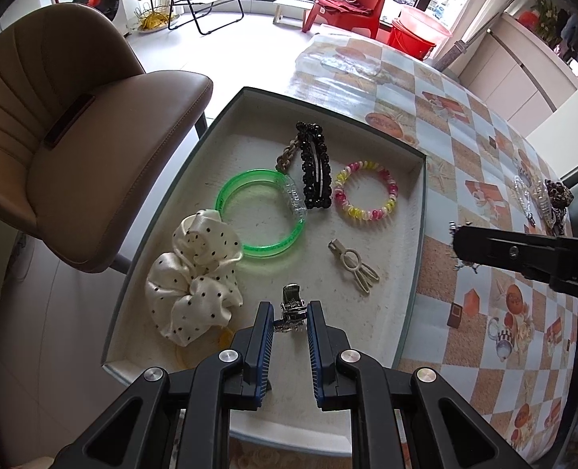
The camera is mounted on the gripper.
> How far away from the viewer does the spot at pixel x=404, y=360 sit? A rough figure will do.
19 cm
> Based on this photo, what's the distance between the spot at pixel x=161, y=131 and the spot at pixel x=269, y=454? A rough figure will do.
50 cm
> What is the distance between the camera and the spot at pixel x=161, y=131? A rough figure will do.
39 cm
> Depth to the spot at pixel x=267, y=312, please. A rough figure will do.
11 cm
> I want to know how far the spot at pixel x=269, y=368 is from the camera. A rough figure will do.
17 cm
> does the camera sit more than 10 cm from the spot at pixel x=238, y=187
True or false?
true
